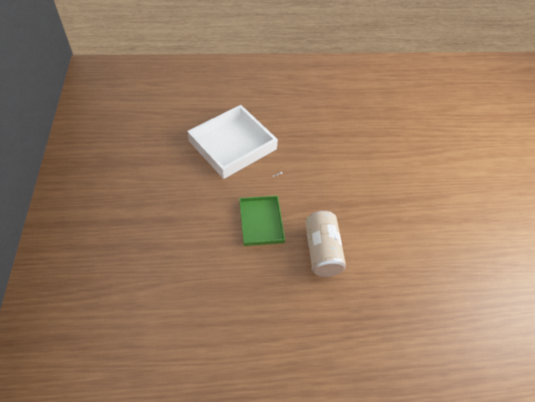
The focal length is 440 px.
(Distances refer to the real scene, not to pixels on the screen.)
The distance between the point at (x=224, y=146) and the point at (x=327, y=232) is 362 millimetres.
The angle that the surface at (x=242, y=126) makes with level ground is 1°.
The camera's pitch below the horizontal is 54°.
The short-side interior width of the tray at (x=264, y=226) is 83 millimetres.
